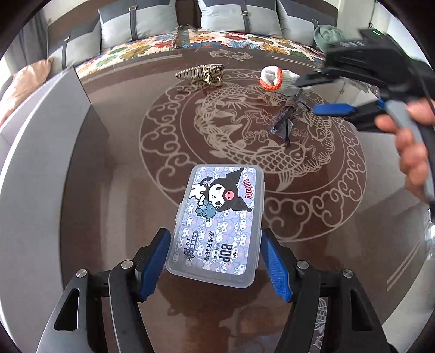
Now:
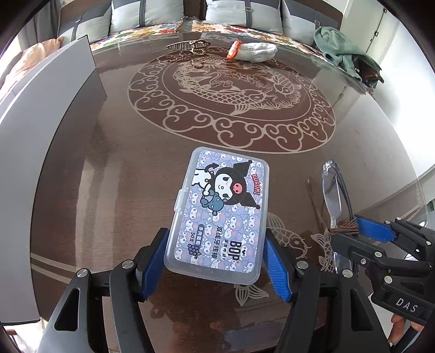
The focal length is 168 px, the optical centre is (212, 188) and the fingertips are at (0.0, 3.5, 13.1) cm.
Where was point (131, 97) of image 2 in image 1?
[148, 163]
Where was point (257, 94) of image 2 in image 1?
[296, 149]
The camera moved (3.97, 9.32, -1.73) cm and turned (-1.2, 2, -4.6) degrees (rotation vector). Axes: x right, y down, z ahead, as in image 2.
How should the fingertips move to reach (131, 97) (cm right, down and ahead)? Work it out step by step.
Match in image 1: (148, 163)
Lens distortion: too large to triangulate
Depth ≈ 19.2 cm
Right of the camera ≈ -11.5 cm
Down from the camera ≈ -13.0 cm
Offset = (right, down, depth) - fingertips = (-11.5, -13.0, 19.2) - (0.0, 3.5, 13.1) = (-11.5, -16.5, 6.1) cm
Would the fingertips close on that exact spot? no
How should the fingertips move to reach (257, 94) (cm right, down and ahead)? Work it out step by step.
Match in image 1: (296, 149)
Lens distortion: too large to triangulate
Depth ≈ 21.4 cm
Right of the camera ≈ 6.6 cm
Down from the camera ≈ -14.0 cm
Offset = (right, down, depth) - fingertips = (6.6, -14.0, 21.4) - (0.0, 3.5, 13.1) = (6.6, -17.5, 8.3) cm
Would the fingertips close on that exact spot? no
